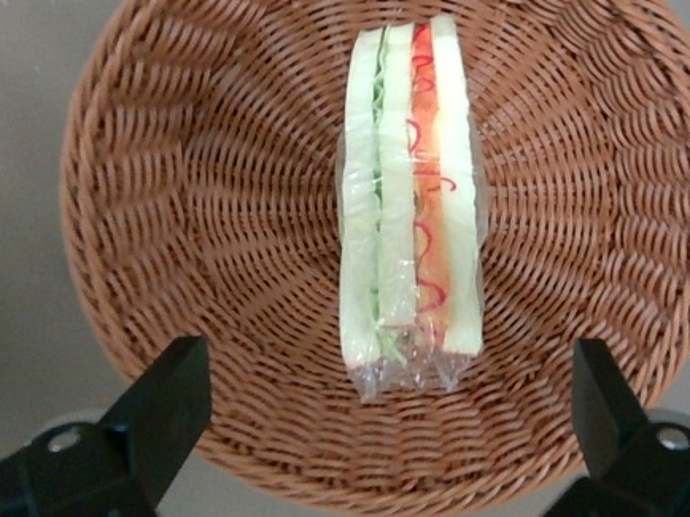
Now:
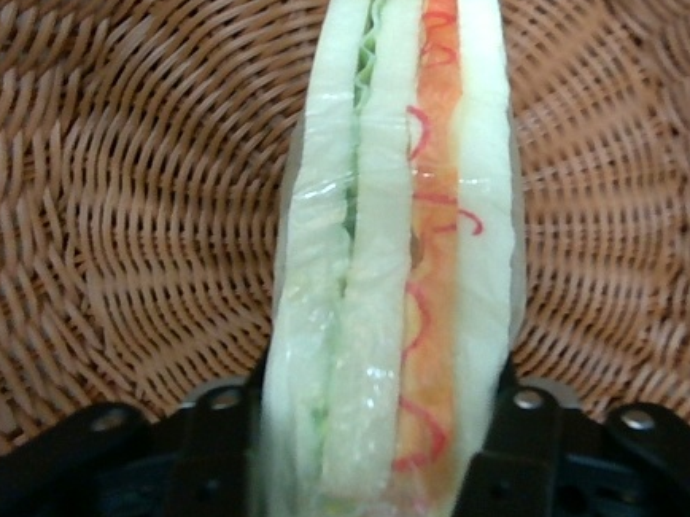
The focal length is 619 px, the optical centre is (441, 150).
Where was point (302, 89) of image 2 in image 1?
[345, 106]
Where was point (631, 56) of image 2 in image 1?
[570, 65]
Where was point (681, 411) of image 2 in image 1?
[623, 310]
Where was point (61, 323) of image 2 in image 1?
[188, 280]
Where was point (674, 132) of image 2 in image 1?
[605, 116]
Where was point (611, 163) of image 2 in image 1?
[561, 140]
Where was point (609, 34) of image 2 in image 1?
[552, 52]
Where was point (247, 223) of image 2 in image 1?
[313, 201]
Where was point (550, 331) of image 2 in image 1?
[529, 262]
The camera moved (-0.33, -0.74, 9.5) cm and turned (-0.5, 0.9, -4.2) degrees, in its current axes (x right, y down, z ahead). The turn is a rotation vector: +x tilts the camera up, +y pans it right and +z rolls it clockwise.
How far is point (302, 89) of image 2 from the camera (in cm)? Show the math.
Same point in image 1: (345, 106)
Lens distortion: small
Without the rotation = (345, 106) rotated by (0.5, -0.9, 4.2) degrees = (339, 93)
Disparity in x = 339 - 302 = 37 px
Pixels from centre = 339 - 441 = -102 px
Depth = (focal length × move right - pixels from centre × move ahead) / disparity = (619 × (-0.33) - (-102) × 9.5) / 37 = (-204.27 - (-969)) / 37 = 764.73 / 37 = 20.7 cm
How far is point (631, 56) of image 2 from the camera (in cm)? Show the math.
Same point in image 1: (570, 65)
Lens distortion: small
Without the rotation = (570, 65) rotated by (0.5, -0.9, 4.2) degrees = (566, 69)
Disparity in x = 566 - 631 = -65 px
Pixels from centre = 566 - 441 = 125 px
Depth = (focal length × move right - pixels from centre × move ahead) / disparity = (619 × (-0.33) - 125 × 9.5) / (-65) = (-204.27 - 1187.5) / (-65) = -1391.77 / (-65) = 21.4 cm
